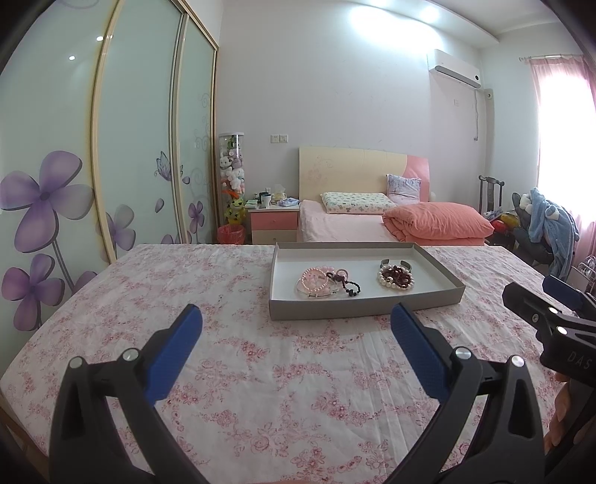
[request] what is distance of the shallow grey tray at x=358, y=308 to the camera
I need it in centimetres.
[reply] 30.1
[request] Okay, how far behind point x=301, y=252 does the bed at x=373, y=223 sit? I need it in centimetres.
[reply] 121.2
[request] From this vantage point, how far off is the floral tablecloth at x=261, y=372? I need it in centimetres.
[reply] 22.1
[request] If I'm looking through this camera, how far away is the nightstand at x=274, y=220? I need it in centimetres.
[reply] 208.1
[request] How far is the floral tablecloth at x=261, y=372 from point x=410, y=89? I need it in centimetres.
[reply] 288.8
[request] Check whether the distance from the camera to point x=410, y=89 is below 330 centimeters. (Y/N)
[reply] Y
